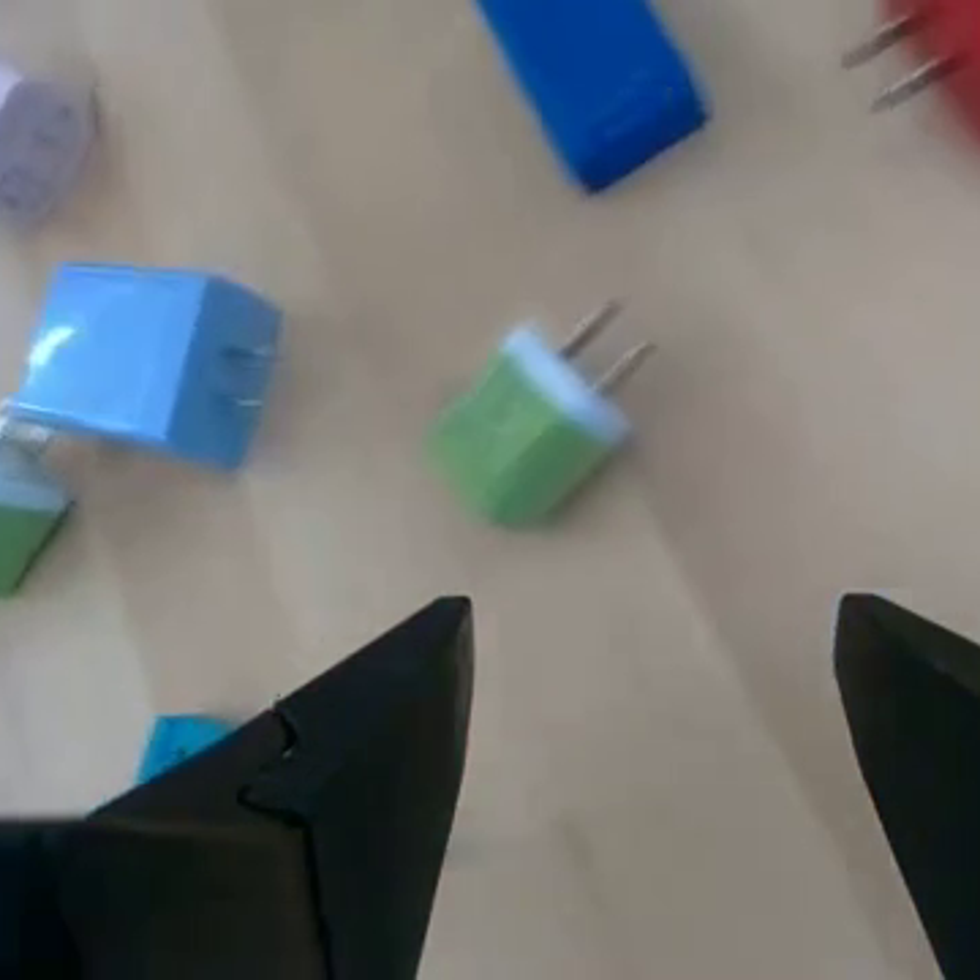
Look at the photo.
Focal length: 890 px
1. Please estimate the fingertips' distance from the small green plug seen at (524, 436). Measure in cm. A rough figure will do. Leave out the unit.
8
